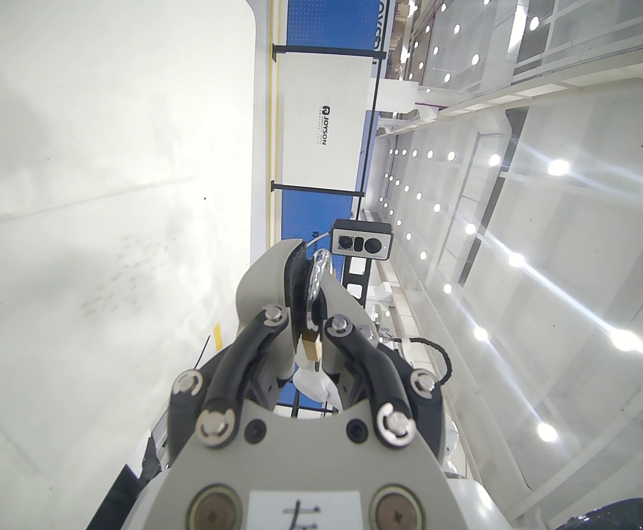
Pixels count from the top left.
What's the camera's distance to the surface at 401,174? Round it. ~1032cm
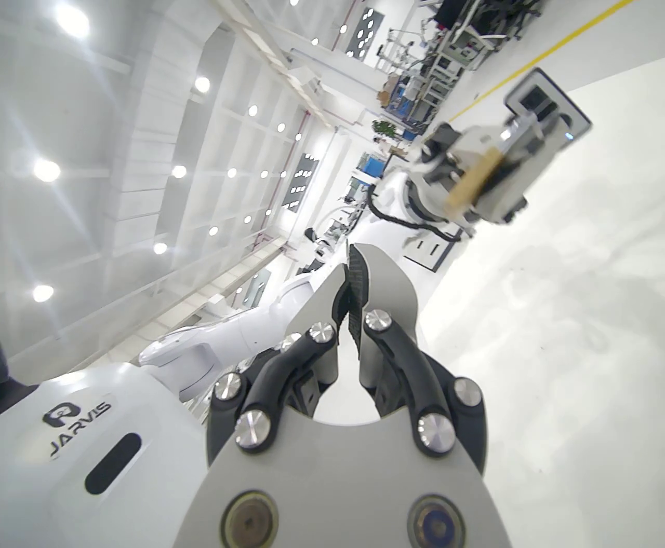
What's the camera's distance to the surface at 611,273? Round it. ~25cm
